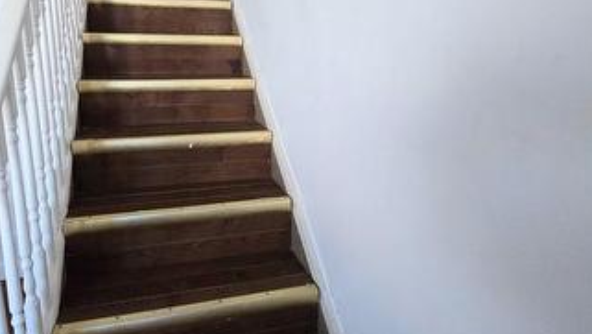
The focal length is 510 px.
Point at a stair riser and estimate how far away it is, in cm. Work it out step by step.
Pixel: (170, 168)
Edges: (74, 176), (270, 161)
Apparent size = √((270 - 74)² + (176 - 161)²) = 197 px
Real size ≈ 73.4 cm
Depth = focal length × real size / apparent size = 510 × 73.4 / 197 = 190.0 cm
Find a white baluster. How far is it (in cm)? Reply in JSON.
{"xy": [11, 283], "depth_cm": 111.5}
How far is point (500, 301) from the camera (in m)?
0.928
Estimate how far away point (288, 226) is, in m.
1.795
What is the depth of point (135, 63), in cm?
221.2
